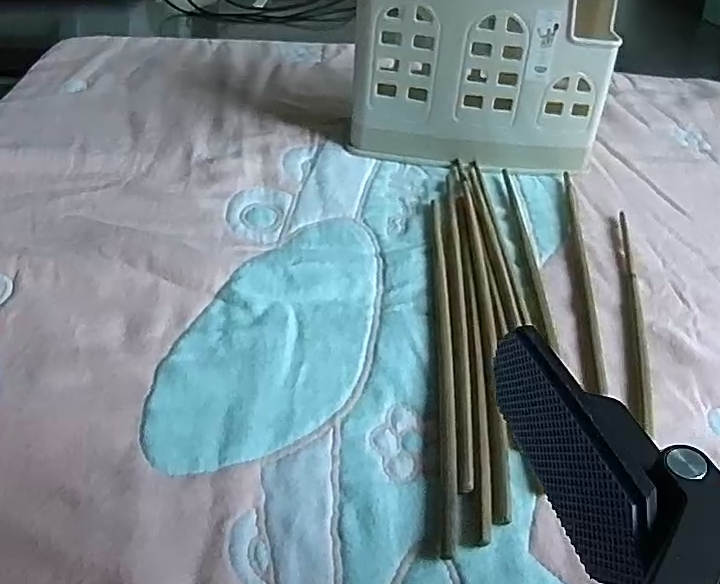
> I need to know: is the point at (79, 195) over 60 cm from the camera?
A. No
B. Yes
A. No
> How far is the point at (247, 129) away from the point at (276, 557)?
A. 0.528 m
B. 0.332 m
B. 0.332 m
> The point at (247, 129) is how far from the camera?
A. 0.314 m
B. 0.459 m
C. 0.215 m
B. 0.459 m
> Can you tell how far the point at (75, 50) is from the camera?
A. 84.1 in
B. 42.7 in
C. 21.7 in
C. 21.7 in
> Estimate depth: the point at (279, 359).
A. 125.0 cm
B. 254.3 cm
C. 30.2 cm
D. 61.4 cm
C. 30.2 cm
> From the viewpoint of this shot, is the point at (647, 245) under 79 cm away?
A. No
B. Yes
B. Yes
